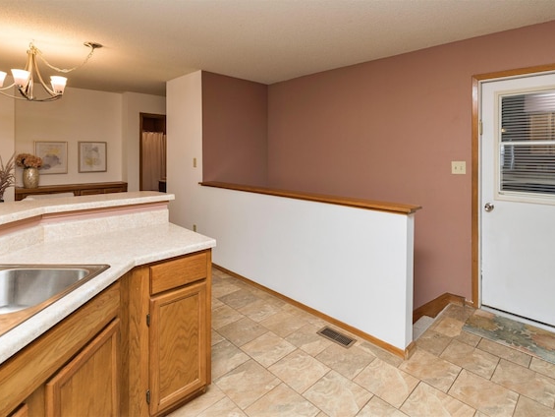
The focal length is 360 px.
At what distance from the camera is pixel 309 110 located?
4.18m

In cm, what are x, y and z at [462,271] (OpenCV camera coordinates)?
(156, 53, 299)

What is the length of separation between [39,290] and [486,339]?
265cm

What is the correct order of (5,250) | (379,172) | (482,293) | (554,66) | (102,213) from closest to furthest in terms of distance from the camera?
(5,250), (102,213), (554,66), (482,293), (379,172)

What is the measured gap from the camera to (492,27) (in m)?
2.58

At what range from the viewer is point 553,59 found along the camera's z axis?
8.06ft

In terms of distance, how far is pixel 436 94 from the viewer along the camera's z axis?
10.0ft

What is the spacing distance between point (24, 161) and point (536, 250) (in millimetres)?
5554

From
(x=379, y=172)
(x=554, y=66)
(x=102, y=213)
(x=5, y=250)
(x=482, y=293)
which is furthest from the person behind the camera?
(x=379, y=172)

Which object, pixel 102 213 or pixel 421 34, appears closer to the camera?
pixel 102 213

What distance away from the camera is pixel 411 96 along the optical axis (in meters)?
3.23

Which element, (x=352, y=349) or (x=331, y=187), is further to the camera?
(x=331, y=187)

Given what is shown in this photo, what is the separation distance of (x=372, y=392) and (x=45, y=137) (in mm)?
5030

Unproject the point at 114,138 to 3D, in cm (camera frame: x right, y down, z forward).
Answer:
(-248, -107, 550)

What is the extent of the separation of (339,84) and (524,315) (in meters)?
2.72

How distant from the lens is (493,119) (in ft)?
9.16

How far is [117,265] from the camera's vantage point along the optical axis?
1443mm

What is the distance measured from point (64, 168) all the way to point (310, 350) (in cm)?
445

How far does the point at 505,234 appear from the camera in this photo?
279cm

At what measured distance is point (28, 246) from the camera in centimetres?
172

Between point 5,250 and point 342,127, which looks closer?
point 5,250

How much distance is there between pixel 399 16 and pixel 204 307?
89.2 inches

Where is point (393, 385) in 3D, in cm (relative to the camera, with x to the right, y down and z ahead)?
(65, 98, 198)
